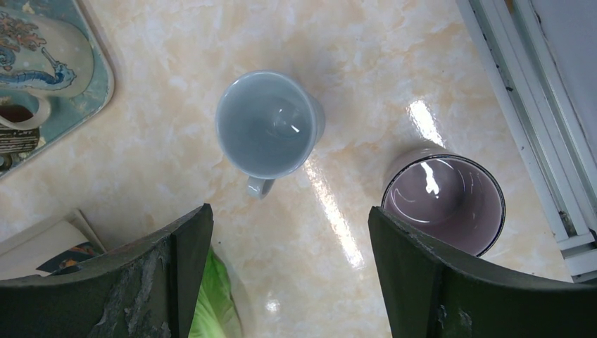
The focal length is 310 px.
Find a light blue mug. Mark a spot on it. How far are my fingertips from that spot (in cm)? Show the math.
Where the fingertips would meet: at (290, 213), depth ≈ 14.9 cm
Light blue mug: at (270, 119), depth ≈ 31.5 cm
Forward = object depth - fingertip depth = 31.5 - 14.9 = 16.6 cm
Right of the fingertips ≈ -2.5 cm
Down from the fingertips ≈ -7.4 cm
Straight-line distance = √(forward² + right² + down²) = √(16.6² + (-2.5)² + (-7.4)²) = 18.3 cm
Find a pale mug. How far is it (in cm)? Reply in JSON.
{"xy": [46, 55], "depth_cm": 32.5}
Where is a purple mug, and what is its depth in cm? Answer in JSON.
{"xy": [442, 195], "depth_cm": 30.8}
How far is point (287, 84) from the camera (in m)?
0.243
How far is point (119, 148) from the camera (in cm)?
39.8
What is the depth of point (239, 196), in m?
0.368
